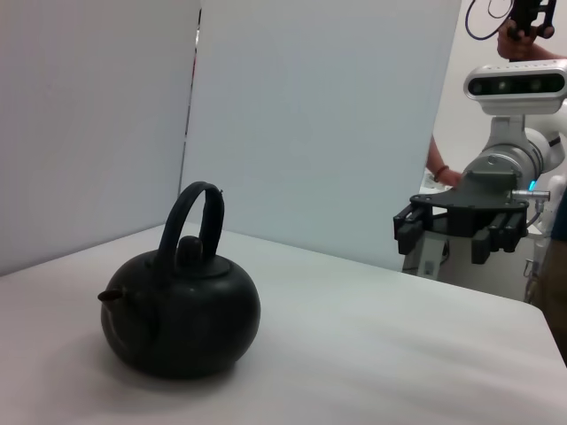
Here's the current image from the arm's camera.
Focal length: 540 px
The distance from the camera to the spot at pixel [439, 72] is 77.8 cm.
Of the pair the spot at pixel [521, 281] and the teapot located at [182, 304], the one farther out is the spot at pixel [521, 281].
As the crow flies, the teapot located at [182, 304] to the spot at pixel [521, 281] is 169.0 cm.
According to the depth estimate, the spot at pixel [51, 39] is 57.4 cm from the camera.
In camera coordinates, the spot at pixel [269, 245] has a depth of 86.1 cm.
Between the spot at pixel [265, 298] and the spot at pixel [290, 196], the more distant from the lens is the spot at pixel [290, 196].
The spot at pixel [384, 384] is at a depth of 47.4 cm.
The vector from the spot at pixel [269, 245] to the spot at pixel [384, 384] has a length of 41.2 cm.
